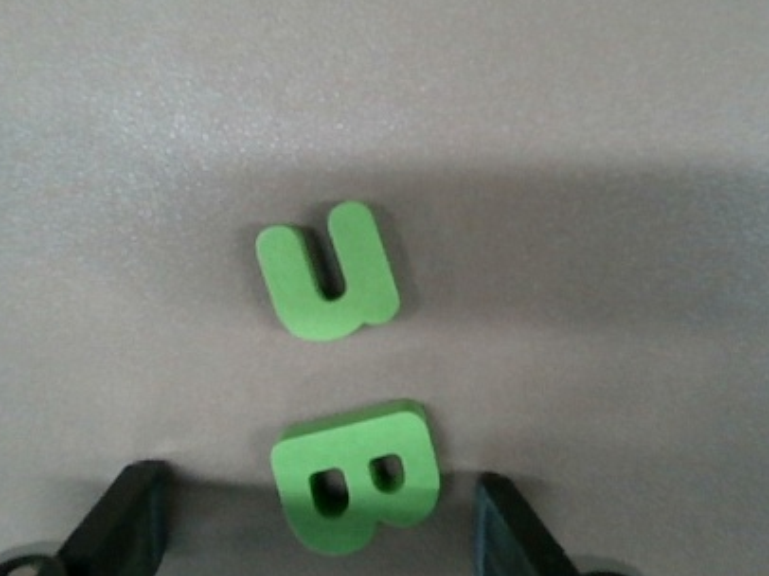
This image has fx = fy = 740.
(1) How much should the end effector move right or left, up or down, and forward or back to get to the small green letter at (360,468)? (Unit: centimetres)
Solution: Approximately 0.9 centimeters to the right, 1.9 centimeters up and 2.0 centimeters back.
